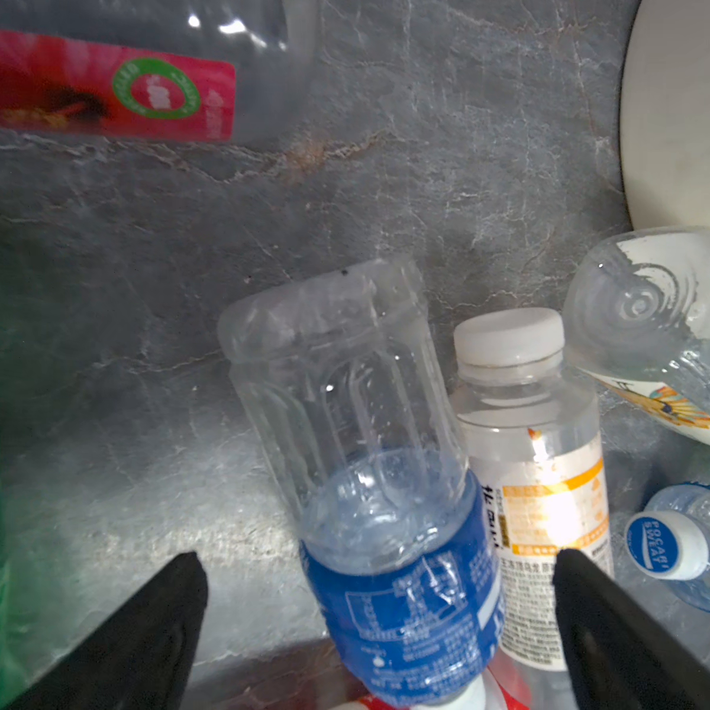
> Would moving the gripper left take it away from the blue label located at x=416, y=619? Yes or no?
yes
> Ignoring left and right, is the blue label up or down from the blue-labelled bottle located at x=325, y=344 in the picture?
down
